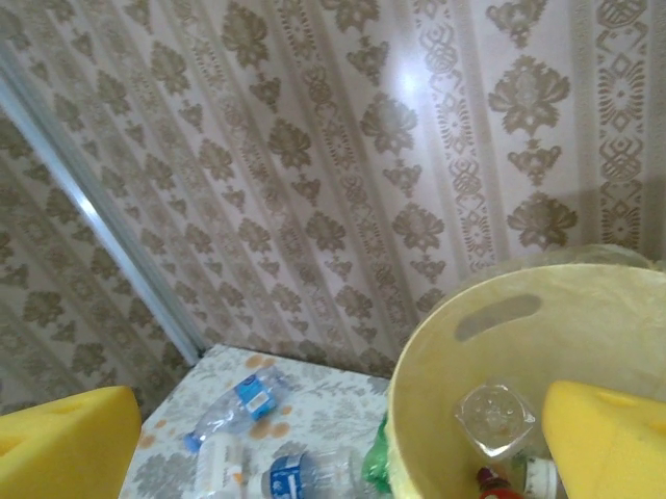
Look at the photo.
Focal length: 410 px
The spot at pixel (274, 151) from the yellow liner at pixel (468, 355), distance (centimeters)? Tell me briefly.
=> roughly 35.0 centimeters
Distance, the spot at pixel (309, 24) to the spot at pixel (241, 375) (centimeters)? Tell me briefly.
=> I'd say 67.0 centimeters.
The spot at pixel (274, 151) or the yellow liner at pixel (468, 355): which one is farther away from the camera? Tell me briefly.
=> the spot at pixel (274, 151)
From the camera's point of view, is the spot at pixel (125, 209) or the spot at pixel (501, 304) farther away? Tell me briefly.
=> The spot at pixel (125, 209) is farther.
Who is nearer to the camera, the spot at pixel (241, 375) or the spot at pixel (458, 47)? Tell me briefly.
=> That's the spot at pixel (458, 47).
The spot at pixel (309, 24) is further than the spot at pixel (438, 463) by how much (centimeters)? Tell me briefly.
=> The spot at pixel (309, 24) is 6.1 centimeters farther back.
